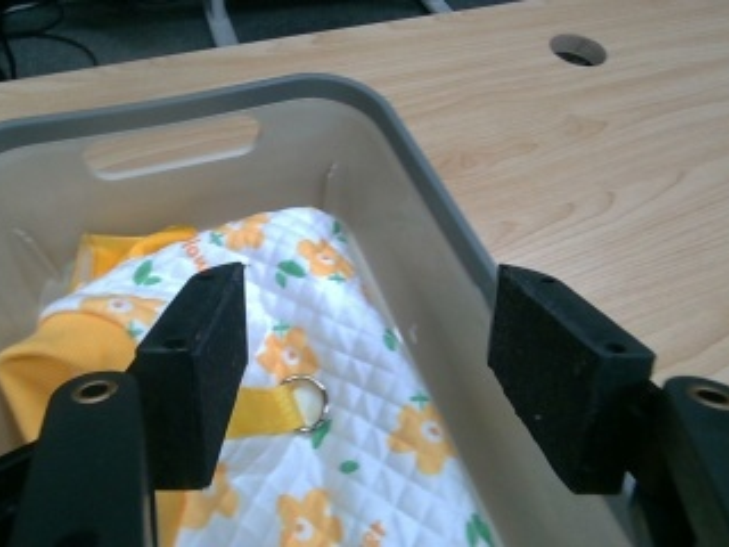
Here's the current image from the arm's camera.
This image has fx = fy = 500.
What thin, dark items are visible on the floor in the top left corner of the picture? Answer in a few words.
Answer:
Black cables
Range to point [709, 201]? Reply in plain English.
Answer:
0.35 m, roughly.
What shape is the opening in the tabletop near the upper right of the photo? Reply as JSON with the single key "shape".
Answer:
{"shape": "round"}
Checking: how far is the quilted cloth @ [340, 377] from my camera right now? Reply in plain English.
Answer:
Depth: 0.21 m.
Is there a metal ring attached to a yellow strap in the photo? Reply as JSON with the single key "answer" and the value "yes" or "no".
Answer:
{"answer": "yes"}
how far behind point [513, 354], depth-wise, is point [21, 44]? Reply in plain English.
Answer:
Around 1.29 m, I think.
